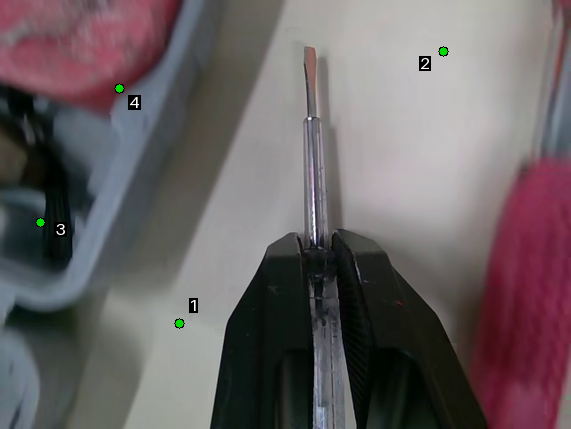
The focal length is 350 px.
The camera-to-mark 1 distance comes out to 4.0 inches.
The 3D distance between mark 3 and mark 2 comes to 5.0 inches.
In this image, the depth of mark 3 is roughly 3.9 inches.
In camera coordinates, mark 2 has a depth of 3.9 inches.
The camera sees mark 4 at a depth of 3.6 inches.
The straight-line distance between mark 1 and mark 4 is 2.7 inches.
